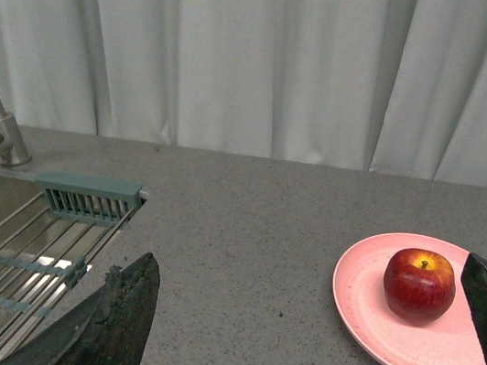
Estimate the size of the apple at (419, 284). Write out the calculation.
Actual size ≈ 8.0 cm
Edge pixels: (419, 249), (419, 321)
Apparent size = 321 - 249 = 72 px
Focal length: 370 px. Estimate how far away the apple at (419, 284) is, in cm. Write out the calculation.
Distance from the camera = focal length × actual size / apparent size = 370 × 8.0 / 72 = 41.1 cm
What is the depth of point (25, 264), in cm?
56.1
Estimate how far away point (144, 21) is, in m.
0.663
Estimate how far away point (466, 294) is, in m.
0.098
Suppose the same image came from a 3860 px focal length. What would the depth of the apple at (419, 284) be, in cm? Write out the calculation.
Distance from the camera = focal length × actual size / apparent size = 3860 × 8.0 / 72 = 428.9 cm
